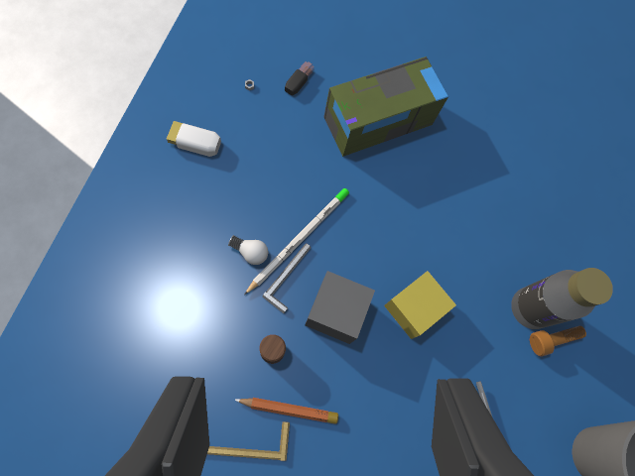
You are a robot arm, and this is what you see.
(1) I'm wondering how far the point at (x=84, y=235) is from the cylinder located at (x=272, y=349). Tell me briefly.
Solution: roughly 0.215 m
(2) Would you say the hex key located at (x=254, y=452) lies more than 0.26 m from where the camera is?
Solution: yes
(3) Please report the distance between the lens and the cylinder located at (x=272, y=349). Tell me briefly.
Solution: Looks like 0.447 m.
(4) how far away is the pencil located at (x=290, y=410) from the camera in this shot
Answer in a sentence.
Solution: The depth is 0.457 m.
(5) distance camera the block located at (x=339, y=307)
Answer in a sentence.
Solution: The camera is 0.450 m from the block located at (x=339, y=307).
(6) I want to know how far the bulb located at (x=250, y=249) is from the camera. Answer in a sentence.
Solution: It's roughly 0.483 m from the lens.
